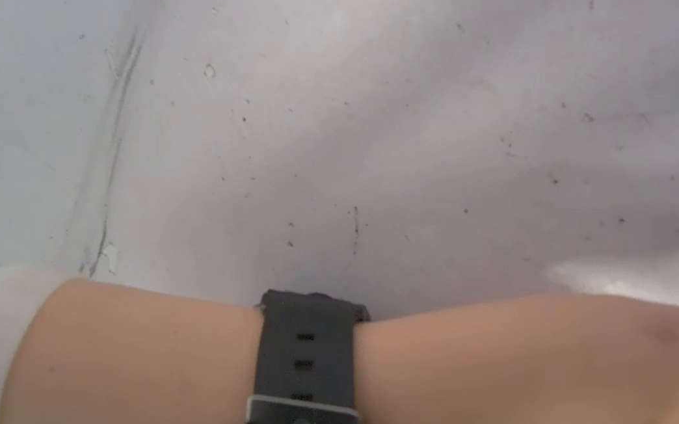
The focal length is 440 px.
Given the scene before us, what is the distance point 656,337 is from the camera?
9.3 centimetres

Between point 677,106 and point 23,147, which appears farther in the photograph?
point 23,147

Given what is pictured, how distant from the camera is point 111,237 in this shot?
15.9cm

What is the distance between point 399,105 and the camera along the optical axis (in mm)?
132

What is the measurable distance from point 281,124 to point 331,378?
77 mm

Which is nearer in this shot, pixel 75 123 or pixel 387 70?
pixel 387 70

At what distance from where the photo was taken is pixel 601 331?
0.094 metres

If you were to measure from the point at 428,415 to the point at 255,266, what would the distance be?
3.07 inches

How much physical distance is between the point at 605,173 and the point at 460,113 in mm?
41

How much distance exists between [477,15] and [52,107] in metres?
0.148

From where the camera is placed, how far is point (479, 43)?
12.5 cm

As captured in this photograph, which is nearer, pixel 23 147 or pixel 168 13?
pixel 168 13

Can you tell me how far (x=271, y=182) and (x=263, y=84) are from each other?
0.029m

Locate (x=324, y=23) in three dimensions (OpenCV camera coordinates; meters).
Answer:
(-0.005, -0.053, 0.131)

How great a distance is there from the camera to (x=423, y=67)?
0.421 feet

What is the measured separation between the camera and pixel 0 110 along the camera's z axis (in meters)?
0.159

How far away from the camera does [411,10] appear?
12.6cm

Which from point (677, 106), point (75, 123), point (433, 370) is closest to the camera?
point (433, 370)

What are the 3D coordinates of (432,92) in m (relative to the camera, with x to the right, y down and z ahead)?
(0.026, -0.033, 0.129)

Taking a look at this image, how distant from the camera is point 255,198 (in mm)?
146

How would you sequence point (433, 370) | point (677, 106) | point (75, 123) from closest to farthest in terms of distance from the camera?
point (433, 370) < point (677, 106) < point (75, 123)

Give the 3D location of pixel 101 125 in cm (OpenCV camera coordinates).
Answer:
(-8.6, -2.9, 15.1)

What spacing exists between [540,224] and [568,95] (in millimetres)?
34
